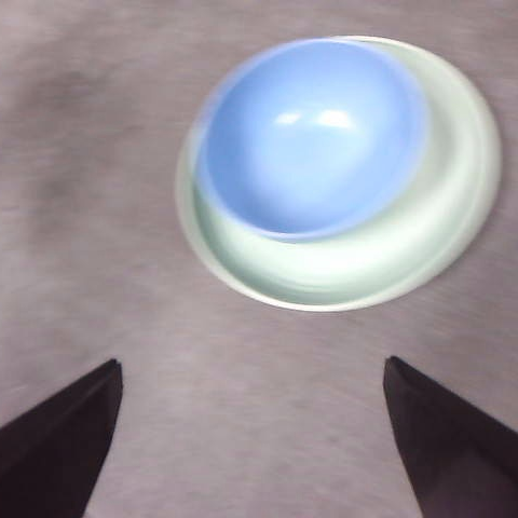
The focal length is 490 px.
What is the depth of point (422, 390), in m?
0.101
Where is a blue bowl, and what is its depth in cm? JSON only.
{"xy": [311, 134], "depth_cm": 36.2}
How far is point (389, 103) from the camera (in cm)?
31.4
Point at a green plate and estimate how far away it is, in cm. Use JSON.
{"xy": [438, 227], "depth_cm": 30.9}
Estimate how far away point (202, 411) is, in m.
0.312
